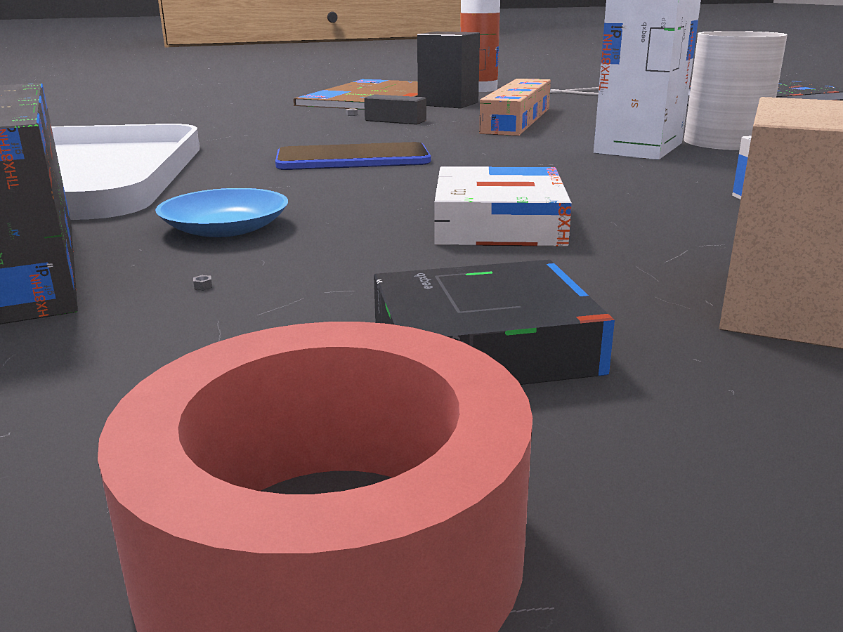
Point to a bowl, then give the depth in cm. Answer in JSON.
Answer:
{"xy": [222, 211], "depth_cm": 54.1}

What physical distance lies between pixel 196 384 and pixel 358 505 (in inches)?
3.01

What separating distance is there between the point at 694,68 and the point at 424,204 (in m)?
0.36

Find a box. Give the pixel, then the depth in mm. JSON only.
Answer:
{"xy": [505, 316], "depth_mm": 314}

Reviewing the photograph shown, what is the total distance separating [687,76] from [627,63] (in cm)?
8.3

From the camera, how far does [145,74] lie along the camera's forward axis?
54.05 inches

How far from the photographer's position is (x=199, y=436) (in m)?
0.22

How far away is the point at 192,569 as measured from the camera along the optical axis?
0.16 m

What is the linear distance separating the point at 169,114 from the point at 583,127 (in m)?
0.51

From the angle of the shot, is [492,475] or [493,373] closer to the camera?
[492,475]

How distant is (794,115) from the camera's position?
1.124ft

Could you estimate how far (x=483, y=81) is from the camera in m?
1.11

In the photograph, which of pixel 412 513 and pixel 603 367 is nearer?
pixel 412 513

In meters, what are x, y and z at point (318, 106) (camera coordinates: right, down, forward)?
(-0.137, -0.278, 1.002)

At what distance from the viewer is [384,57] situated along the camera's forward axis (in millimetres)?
1611

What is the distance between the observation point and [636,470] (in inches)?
10.28

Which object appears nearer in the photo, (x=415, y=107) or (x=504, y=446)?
(x=504, y=446)

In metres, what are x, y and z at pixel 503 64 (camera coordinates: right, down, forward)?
(0.160, -0.492, 1.474)

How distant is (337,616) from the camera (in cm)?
16.4
